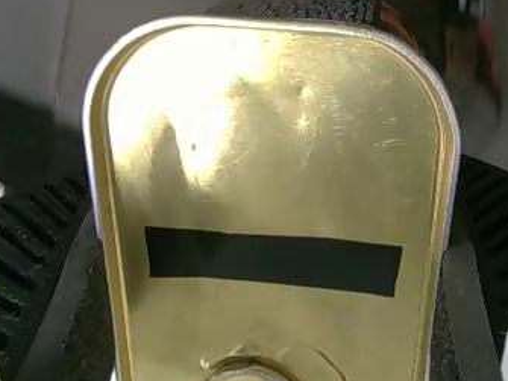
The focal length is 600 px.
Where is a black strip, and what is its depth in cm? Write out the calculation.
Location: (329, 264)
Endpoints: (147, 249), (398, 271)
Size in the image = √((398 - 147)² + (271 - 249)²) = 252 px
True size ≈ 4.0 cm
Distance = focal length × true size / size in the image = 600 × 4.0 / 252 = 9.5 cm
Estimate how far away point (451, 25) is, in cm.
21.2
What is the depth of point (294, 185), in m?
0.09
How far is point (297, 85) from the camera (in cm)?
8.7
